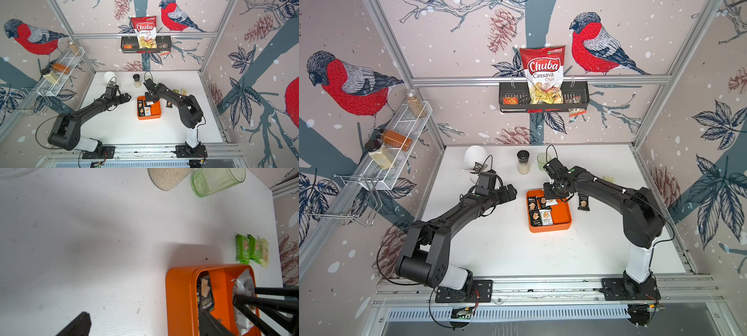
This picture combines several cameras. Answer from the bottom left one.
From the tips of the fingers, how far forward along the approach axis is the white cookie packet located at (242, 290)? I need it in cm.
Answer:
7.9 centimetres
